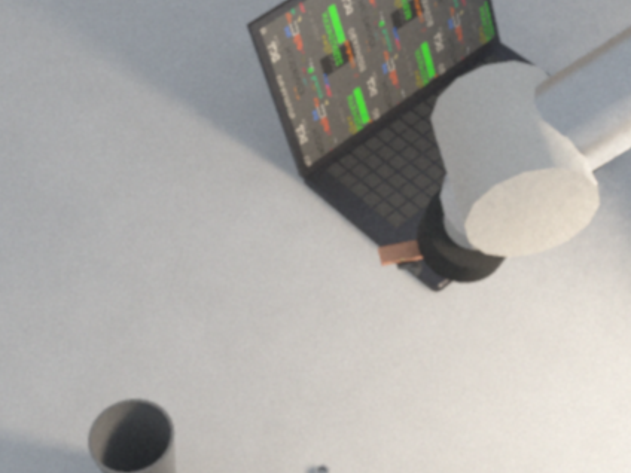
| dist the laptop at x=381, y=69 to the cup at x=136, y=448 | 0.5 metres |
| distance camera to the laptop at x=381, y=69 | 1.4 metres |
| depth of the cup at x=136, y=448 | 1.1 metres |
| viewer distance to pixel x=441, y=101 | 0.8 metres |
